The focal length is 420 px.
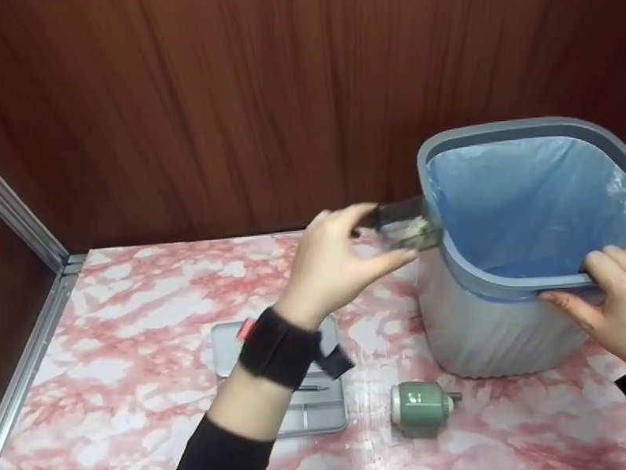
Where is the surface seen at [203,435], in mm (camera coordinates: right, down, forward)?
(-93, 170, 347)

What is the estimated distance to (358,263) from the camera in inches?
14.34

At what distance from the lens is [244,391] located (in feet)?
1.10

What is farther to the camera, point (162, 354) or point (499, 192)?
point (162, 354)

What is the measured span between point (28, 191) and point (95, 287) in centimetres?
21.9

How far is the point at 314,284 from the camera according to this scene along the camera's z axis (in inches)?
14.03

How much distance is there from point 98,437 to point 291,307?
485 millimetres

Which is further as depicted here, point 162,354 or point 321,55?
point 162,354

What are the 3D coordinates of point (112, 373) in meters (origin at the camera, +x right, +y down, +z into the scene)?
(-0.342, 0.235, 0.699)

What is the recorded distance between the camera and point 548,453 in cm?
55.3

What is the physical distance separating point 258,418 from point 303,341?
0.233 feet

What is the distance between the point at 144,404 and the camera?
0.66 m

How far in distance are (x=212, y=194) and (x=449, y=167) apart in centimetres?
46.5

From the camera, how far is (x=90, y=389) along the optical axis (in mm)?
684

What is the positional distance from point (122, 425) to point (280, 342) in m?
0.46

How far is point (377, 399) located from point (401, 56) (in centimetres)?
52.0

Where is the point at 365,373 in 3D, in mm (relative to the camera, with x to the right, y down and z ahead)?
(84, 220, 653)

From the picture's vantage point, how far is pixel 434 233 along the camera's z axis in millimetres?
409

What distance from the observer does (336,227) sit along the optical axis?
14.72 inches

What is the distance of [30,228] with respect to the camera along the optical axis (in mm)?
834
